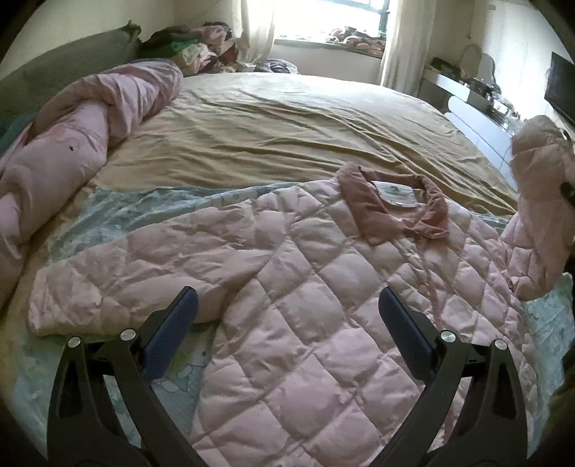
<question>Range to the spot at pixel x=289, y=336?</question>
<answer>0.22 m</answer>
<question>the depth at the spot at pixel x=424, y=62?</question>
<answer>1.64 m</answer>
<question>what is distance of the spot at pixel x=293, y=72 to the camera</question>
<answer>1.80 m</answer>
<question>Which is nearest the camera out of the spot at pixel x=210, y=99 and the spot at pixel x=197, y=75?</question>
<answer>the spot at pixel x=210, y=99</answer>
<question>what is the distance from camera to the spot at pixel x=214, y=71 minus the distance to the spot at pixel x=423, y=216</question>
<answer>0.96 m</answer>
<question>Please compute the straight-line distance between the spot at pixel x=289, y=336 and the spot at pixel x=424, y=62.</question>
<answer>2.96 m</answer>
